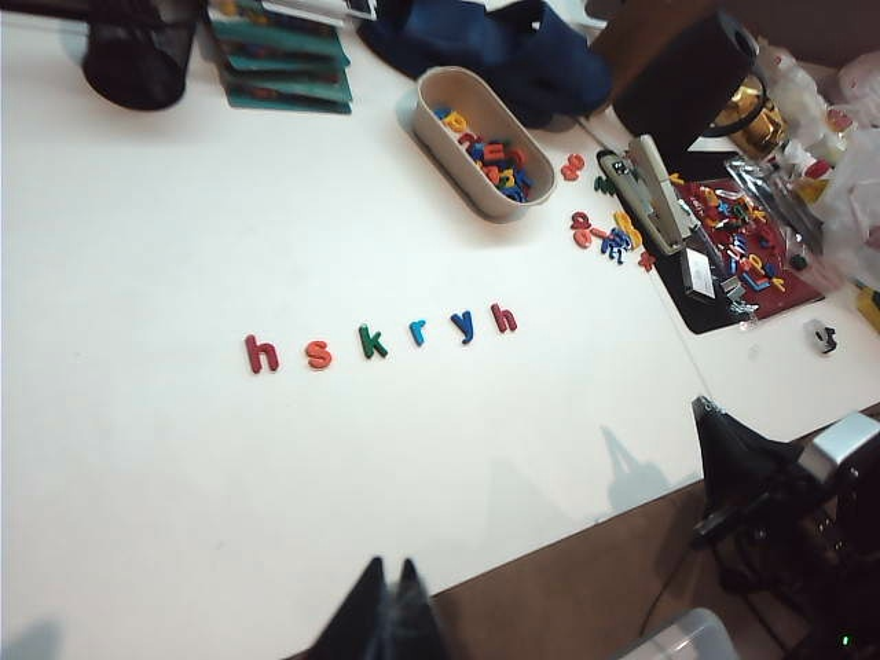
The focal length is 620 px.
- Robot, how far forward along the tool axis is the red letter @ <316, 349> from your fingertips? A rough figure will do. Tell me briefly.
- 38 cm more.
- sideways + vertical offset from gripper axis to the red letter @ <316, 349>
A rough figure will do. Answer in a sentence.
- Go 11 cm left and 19 cm down.
